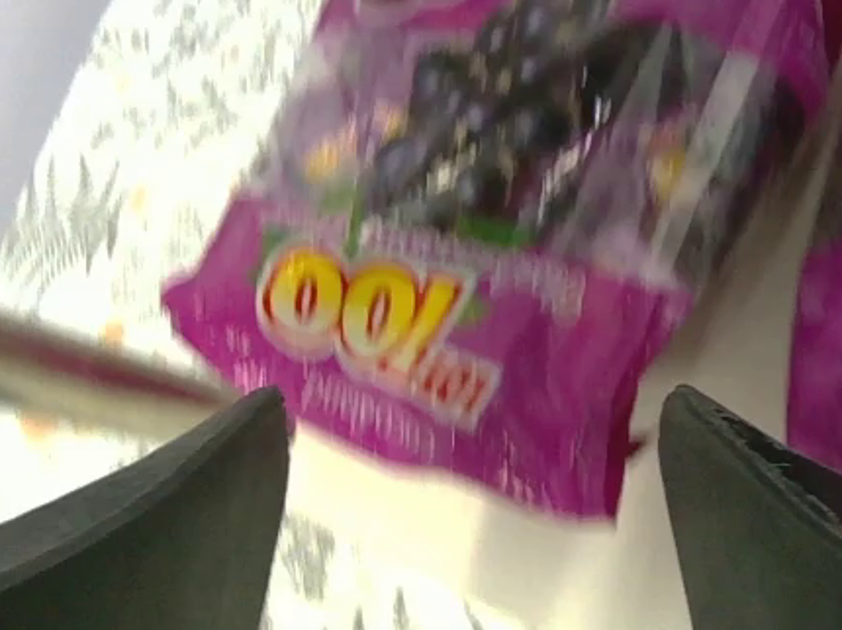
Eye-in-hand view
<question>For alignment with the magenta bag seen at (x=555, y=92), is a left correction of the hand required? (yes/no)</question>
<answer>No</answer>
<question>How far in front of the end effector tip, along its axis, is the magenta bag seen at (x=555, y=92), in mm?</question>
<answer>67 mm</answer>
